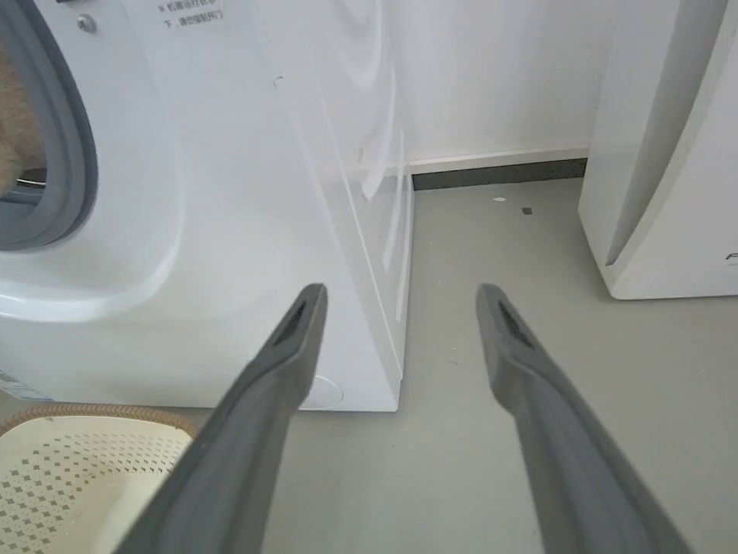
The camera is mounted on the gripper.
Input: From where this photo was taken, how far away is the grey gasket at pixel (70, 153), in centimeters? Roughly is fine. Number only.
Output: 26
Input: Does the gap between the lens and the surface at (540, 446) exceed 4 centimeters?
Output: yes
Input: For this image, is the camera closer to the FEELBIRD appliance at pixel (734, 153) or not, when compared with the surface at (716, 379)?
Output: yes
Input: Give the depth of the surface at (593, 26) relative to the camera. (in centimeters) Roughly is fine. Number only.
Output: 55
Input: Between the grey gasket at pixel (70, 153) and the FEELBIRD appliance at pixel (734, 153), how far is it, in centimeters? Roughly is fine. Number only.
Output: 55
